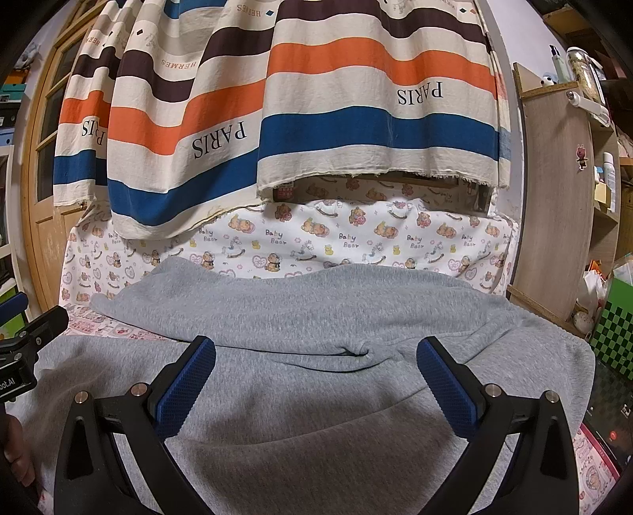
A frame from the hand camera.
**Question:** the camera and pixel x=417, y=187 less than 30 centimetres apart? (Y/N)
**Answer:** N

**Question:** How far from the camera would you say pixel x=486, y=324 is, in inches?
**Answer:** Maybe 10.3 inches.

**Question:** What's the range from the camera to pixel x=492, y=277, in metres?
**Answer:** It's about 0.476 metres away.

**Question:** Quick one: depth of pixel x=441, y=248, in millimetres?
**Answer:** Looks like 451 millimetres.

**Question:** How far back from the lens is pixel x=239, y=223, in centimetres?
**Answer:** I'd estimate 41.4 centimetres.

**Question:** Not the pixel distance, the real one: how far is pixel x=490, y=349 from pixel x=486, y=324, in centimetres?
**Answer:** It's about 10.4 centimetres.

